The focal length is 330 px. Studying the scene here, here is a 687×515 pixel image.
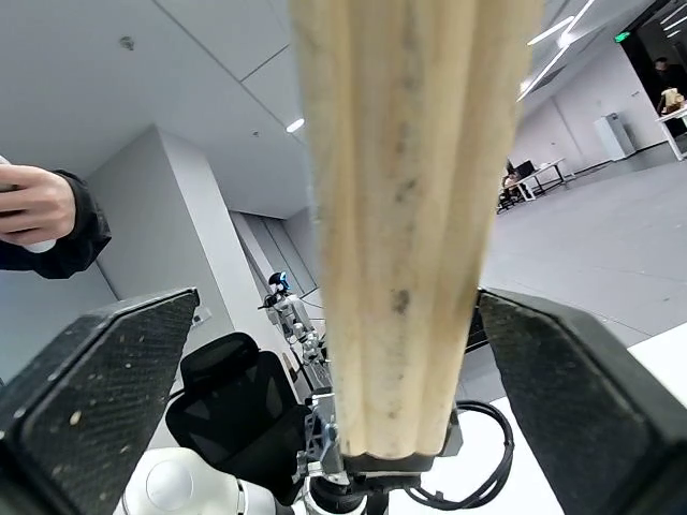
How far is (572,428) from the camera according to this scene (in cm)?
6.9

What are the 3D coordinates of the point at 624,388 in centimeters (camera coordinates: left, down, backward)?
(-5.3, 2.0, -6.1)

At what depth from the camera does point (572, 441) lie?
0.227 feet

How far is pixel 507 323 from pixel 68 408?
9.7 cm

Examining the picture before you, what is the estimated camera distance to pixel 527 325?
0.074 metres

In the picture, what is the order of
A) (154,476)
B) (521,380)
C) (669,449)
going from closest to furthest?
(669,449) < (521,380) < (154,476)

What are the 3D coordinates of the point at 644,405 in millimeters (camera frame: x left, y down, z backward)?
(-55, 23, -58)

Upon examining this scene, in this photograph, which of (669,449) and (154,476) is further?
(154,476)

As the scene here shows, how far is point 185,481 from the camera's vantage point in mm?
281

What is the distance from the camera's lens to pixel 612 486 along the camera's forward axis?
6.2 centimetres

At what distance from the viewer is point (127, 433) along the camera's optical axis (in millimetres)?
74

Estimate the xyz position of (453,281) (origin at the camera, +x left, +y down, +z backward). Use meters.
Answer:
(-0.030, 0.001, -0.086)

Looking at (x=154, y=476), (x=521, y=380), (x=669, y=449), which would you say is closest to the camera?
(x=669, y=449)

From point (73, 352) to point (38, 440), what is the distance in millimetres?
16

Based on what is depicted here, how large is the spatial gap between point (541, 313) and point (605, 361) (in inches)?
0.55

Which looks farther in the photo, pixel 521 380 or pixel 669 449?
pixel 521 380

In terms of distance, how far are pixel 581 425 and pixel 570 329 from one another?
20mm

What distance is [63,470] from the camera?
6.2cm

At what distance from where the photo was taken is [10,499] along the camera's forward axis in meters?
0.061

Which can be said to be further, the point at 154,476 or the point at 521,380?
the point at 154,476

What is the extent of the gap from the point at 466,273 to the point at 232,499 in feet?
1.125

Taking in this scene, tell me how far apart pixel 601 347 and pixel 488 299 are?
1.02 inches

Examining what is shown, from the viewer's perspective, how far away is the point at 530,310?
74 mm
